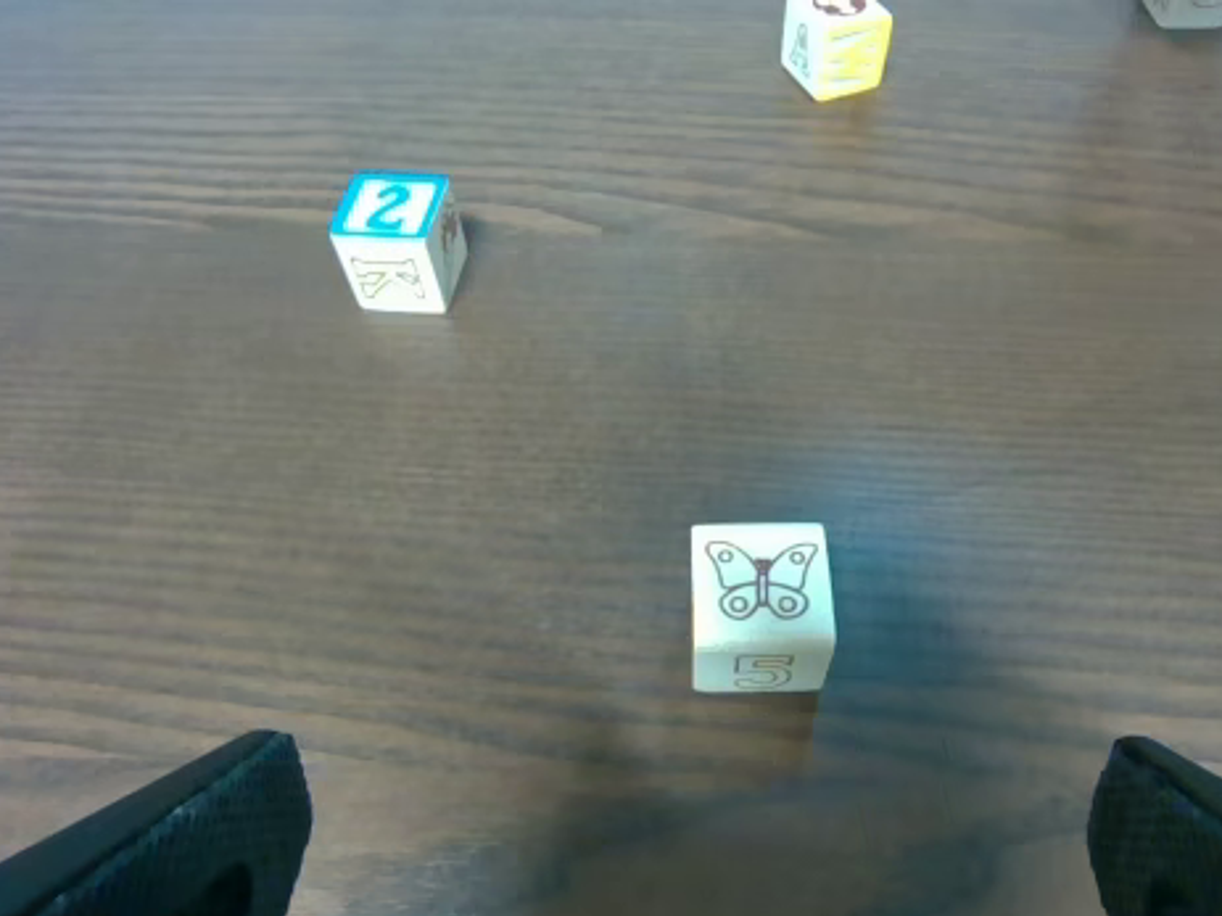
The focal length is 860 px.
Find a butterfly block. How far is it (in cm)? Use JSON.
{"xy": [766, 632], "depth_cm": 17.8}
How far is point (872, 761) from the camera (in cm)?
19.5
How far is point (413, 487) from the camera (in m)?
0.237
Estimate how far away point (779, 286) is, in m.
0.281
